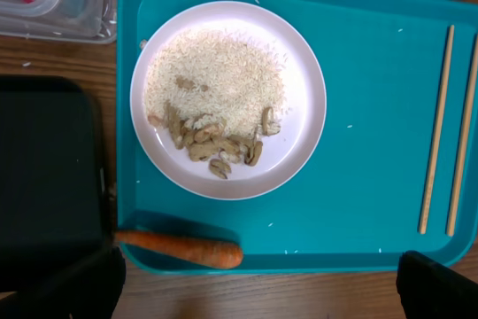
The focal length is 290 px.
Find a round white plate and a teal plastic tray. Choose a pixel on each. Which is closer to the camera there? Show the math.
Round white plate: at (235, 17), depth ~ 26.8 cm
Teal plastic tray: at (335, 222), depth ~ 33.1 cm
Depths: 26.8 < 33.1
Answer: round white plate
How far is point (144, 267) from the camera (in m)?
0.29
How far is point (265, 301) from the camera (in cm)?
33.8
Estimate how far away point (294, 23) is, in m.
0.29
